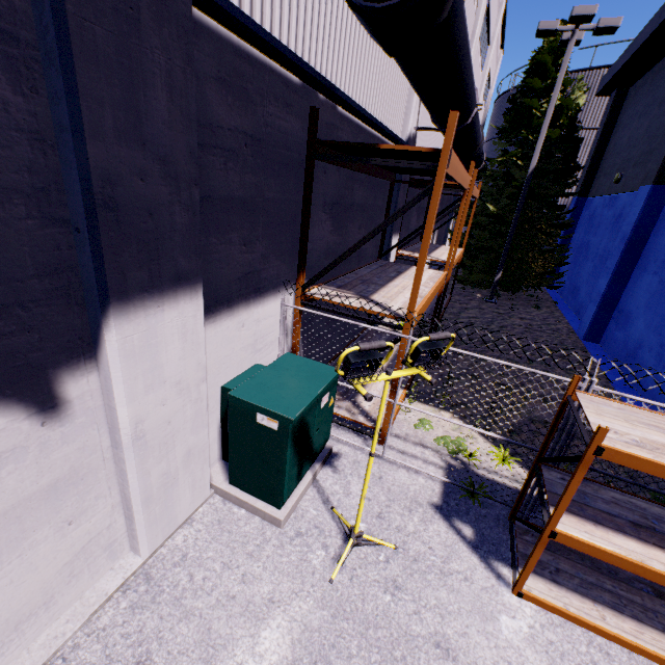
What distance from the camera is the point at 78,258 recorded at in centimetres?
234

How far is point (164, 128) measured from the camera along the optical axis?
246 cm

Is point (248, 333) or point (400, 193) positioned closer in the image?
point (248, 333)

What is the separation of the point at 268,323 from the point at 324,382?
134 cm

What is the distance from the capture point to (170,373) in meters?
3.14

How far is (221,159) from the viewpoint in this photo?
330 centimetres

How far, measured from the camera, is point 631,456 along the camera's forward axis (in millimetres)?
2752

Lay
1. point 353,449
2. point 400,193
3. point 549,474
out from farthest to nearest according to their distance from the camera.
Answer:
point 400,193
point 353,449
point 549,474

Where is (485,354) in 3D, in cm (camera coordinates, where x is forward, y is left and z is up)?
(962, -444, -65)

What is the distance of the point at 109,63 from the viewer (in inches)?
80.0

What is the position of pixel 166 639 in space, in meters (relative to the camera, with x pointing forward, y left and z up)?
(2.96, 1.48, -2.74)

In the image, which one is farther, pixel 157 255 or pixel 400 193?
pixel 400 193

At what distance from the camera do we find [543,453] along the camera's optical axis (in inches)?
160

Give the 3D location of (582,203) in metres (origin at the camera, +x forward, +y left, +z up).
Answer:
(18.27, -13.73, 7.11)

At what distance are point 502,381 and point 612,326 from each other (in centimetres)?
576

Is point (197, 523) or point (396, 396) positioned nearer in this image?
point (197, 523)

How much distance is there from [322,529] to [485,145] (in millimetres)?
31981

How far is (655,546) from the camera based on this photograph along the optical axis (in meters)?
3.21

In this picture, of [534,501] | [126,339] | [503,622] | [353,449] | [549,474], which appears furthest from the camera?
[353,449]

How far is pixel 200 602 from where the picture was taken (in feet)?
10.7

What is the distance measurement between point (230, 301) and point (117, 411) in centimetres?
169

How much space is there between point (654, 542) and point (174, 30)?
6014 millimetres

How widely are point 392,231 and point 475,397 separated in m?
4.89
